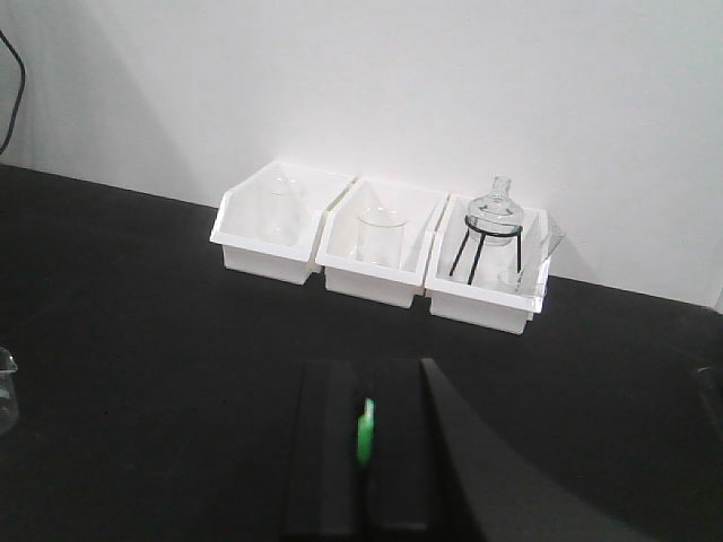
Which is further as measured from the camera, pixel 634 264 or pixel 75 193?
pixel 75 193

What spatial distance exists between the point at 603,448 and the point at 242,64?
2.516 ft

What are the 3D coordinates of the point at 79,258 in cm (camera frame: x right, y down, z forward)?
(-41.8, 0.9, 83.5)

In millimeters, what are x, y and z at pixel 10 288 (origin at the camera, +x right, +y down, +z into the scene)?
(-463, 49, 744)

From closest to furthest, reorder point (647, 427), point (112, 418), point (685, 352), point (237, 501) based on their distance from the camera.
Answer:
point (237, 501) < point (112, 418) < point (647, 427) < point (685, 352)

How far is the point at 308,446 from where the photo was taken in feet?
0.29

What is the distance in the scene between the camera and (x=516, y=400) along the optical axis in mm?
645

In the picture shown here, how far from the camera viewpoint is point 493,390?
65.6cm

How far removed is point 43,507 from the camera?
465 millimetres

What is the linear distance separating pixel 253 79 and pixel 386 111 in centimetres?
23.2

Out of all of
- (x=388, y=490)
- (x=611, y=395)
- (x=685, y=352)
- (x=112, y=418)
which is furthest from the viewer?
(x=685, y=352)

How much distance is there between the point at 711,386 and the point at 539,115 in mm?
437

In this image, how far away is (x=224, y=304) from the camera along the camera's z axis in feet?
2.50

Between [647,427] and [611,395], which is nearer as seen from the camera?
[647,427]

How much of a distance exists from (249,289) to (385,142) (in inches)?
13.14

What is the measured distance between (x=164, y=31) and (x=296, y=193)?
13.63 inches

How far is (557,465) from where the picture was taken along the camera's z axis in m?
0.56

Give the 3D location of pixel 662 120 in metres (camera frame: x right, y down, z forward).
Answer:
(0.434, -0.190, 0.809)

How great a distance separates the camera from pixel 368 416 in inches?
3.85

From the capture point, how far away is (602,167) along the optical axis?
2.811ft

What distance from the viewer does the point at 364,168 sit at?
953mm

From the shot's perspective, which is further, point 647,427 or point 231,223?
point 231,223

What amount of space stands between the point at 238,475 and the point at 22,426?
21.9 cm
